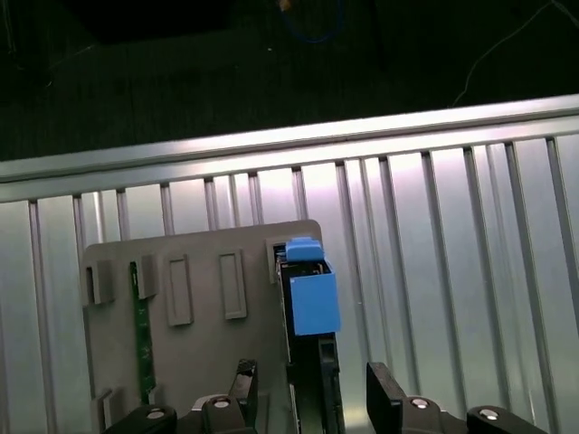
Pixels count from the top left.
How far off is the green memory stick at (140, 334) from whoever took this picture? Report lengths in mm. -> 286mm.
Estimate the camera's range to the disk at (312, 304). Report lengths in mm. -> 159mm.
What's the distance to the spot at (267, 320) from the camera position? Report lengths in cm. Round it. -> 31cm.
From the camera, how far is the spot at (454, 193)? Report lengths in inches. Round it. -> 13in.
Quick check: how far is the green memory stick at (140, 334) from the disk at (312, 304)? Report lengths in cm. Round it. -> 19cm.
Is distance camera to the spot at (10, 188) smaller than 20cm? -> Nope.
